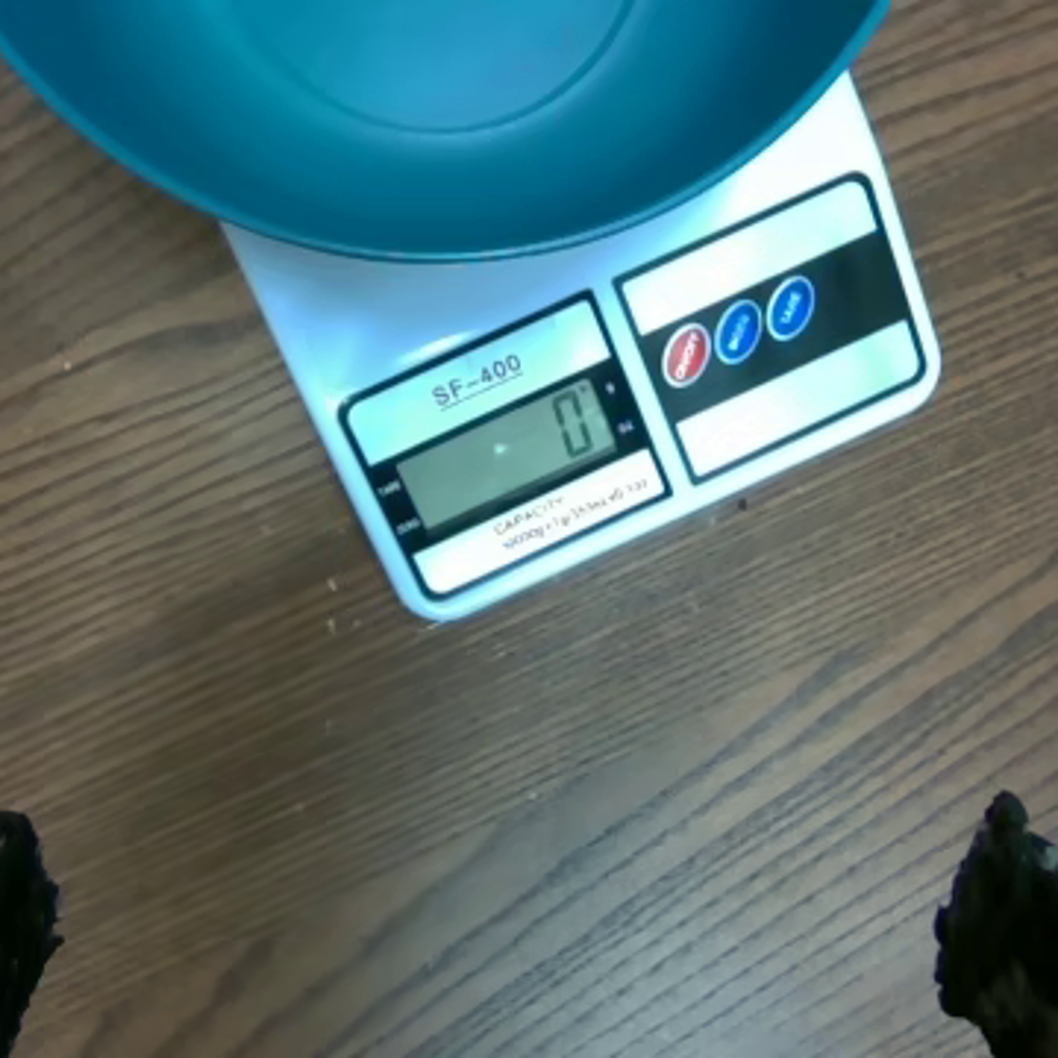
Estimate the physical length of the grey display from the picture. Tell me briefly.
Around 5.1 cm long.
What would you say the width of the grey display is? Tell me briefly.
It's about 1.8 cm across.
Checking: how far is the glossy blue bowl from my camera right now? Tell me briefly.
Somewhere near 20.5 cm.
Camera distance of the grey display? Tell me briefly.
I'd say 23.5 cm.
